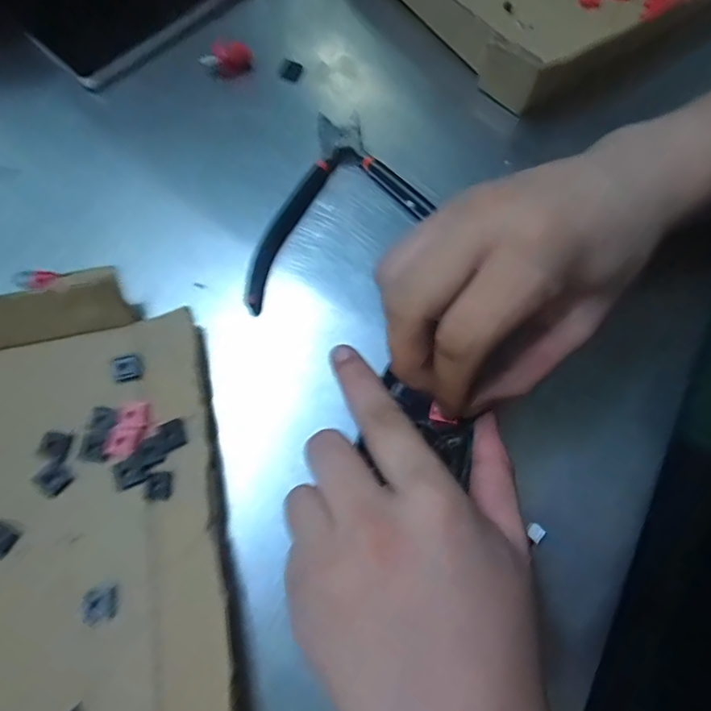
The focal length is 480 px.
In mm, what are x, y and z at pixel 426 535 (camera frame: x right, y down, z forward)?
(24, 60, 162)

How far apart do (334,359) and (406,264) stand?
60mm

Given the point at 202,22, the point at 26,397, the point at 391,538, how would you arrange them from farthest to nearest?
the point at 202,22
the point at 26,397
the point at 391,538

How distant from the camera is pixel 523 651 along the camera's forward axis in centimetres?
16.1

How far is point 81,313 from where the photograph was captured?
253 millimetres

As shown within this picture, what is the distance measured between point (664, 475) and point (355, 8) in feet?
1.795

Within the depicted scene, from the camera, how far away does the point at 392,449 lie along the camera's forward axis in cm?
19.1

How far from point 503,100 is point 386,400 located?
0.782 feet

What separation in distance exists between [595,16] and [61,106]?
1.259 feet

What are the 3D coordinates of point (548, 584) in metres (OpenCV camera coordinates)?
(0.100, 0.118, 0.250)

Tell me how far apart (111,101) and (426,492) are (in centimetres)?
33.3

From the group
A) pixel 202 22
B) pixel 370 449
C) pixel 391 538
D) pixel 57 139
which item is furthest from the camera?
pixel 202 22

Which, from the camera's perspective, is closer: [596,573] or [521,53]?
[596,573]

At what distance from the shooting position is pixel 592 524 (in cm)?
25.8

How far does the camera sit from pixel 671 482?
0.528 m

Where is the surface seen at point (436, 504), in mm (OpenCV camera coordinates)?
(28, 52, 169)

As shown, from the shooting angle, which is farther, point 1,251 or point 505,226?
point 1,251

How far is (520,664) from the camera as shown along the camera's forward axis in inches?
6.21

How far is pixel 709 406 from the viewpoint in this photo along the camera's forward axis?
0.494 m

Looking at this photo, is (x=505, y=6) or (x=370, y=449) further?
(x=505, y=6)

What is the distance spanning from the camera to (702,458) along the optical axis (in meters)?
0.511

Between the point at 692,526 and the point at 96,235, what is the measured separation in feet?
2.037

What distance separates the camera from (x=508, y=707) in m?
0.149
